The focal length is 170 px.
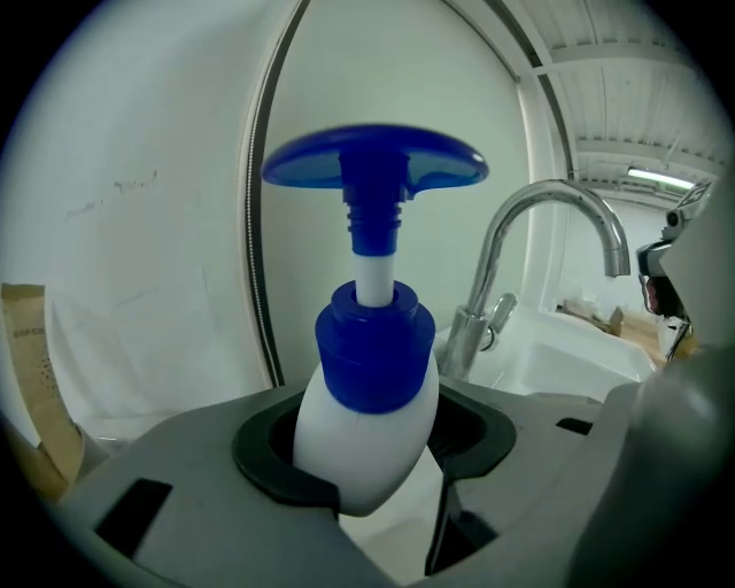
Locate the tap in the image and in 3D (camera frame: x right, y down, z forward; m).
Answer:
(484, 269), at (0.126, -0.027, 0.178)

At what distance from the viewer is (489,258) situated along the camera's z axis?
171 mm

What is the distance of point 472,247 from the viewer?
1.654ft

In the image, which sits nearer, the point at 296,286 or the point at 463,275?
the point at 296,286

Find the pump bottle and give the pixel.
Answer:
(369,438)

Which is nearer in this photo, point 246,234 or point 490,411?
point 490,411

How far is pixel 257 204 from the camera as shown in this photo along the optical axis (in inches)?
8.22

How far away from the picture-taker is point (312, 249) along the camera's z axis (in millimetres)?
268

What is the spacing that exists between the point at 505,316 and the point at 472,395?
0.249 m

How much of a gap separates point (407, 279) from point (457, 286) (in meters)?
0.215

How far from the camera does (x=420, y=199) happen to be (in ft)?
1.179

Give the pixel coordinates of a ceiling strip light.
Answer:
[662, 177]

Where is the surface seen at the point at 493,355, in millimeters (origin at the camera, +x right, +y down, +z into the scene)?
(227, 119, 280)

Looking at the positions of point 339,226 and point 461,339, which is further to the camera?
point 339,226

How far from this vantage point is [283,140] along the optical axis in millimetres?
198

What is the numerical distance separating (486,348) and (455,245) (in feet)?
1.068

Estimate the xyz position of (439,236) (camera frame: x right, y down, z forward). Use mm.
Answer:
(169, -145, 415)

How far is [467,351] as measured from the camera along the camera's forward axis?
0.658 ft

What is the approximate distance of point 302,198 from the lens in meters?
0.239

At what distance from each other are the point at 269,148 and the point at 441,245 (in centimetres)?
41.7
